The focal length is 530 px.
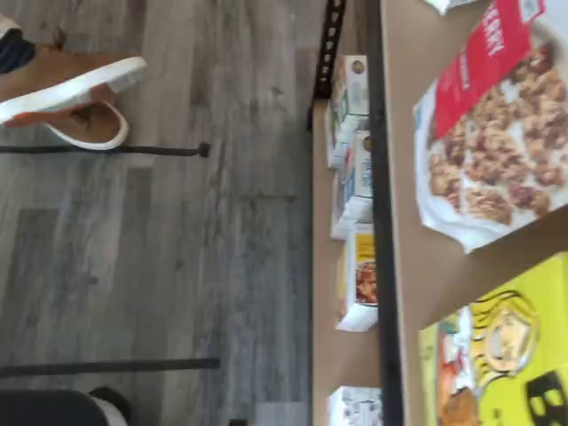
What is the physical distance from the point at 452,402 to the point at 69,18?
1.373m

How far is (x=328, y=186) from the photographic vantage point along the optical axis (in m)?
1.092

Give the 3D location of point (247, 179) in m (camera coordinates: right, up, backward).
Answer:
(-0.098, 0.095, -1.175)

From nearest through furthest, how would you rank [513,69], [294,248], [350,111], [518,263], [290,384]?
[513,69] → [518,263] → [350,111] → [290,384] → [294,248]

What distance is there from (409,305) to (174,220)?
856 millimetres

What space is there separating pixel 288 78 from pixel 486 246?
3.306 feet

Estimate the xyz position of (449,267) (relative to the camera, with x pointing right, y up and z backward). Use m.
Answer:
(0.103, -0.029, -0.350)

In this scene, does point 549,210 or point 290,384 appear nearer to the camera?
point 549,210

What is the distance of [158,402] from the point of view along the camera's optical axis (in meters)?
0.987

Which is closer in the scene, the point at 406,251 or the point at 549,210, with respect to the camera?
the point at 549,210

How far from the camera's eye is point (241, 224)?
1131mm

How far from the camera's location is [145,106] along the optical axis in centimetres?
124.0

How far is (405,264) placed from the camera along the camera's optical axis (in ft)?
1.147

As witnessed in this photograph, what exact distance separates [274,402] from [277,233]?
1.104 feet

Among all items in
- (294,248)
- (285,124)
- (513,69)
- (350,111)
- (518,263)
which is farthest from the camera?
(285,124)

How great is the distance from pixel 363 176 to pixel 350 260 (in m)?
0.142

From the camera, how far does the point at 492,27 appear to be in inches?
11.56

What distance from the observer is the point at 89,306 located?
41.38 inches

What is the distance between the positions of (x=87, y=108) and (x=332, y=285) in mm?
639

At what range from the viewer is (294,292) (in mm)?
1079

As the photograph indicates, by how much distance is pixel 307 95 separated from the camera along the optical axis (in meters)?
1.271

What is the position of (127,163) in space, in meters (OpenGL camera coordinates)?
(-0.361, 0.130, -1.180)

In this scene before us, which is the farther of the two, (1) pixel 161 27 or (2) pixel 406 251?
(1) pixel 161 27
